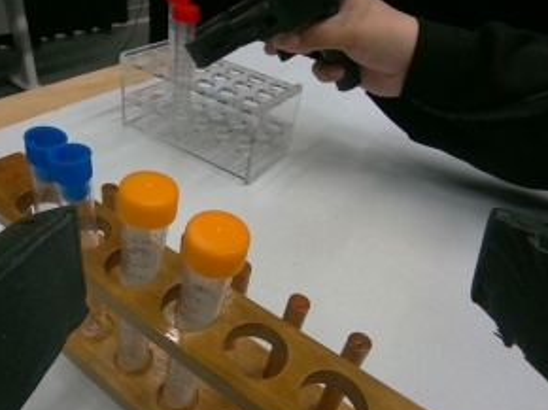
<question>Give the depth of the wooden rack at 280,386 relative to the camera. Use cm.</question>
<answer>13.4 cm</answer>
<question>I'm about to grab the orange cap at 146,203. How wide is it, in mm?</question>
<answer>20 mm</answer>
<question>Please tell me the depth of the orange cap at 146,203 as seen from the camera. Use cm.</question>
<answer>13.7 cm</answer>
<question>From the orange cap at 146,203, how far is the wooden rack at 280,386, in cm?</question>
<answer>7.5 cm</answer>
